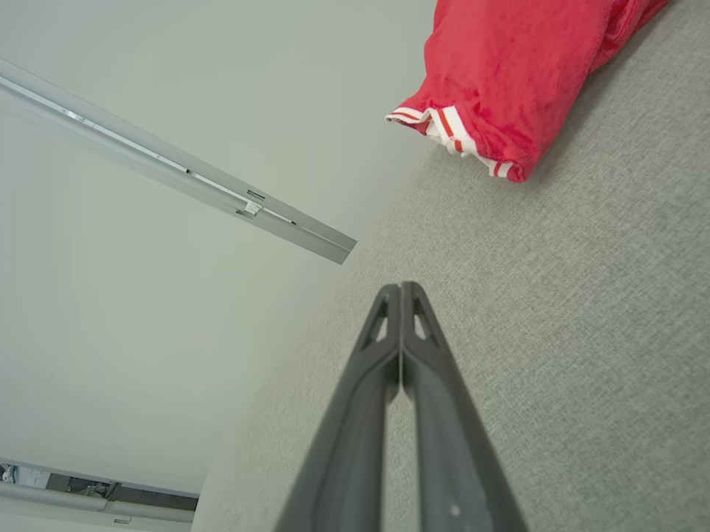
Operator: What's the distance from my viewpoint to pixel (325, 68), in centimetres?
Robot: Measured from the camera, pixel (325, 68) is 66 centimetres away.
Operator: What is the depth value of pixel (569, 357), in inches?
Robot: From where the picture was taken, pixel (569, 357) is about 6 inches away.
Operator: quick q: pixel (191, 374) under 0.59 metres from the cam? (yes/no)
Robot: no
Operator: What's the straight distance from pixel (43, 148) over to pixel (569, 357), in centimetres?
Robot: distance from pixel (43, 148) to pixel (569, 357) is roughly 89 centimetres
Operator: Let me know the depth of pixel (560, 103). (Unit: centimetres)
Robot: Measured from the camera, pixel (560, 103) is 19 centimetres away.
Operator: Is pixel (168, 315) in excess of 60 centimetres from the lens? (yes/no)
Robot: yes
